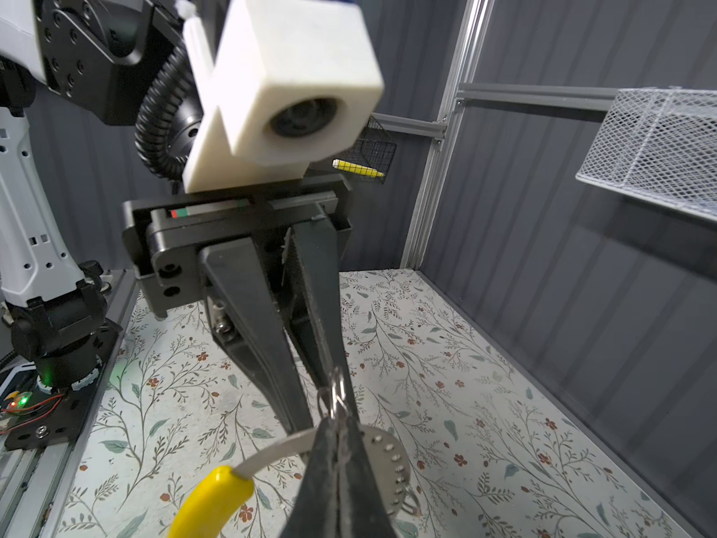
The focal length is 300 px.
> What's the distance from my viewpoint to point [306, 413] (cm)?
Approximately 10.9 centimetres.
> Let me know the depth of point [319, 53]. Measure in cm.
Approximately 6.6 centimetres.
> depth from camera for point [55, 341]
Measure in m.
Approximately 0.349 metres.
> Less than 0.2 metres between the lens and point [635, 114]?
No.
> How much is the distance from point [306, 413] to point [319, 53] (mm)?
Approximately 104 millimetres.
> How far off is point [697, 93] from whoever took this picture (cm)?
Approximately 34.2 centimetres.
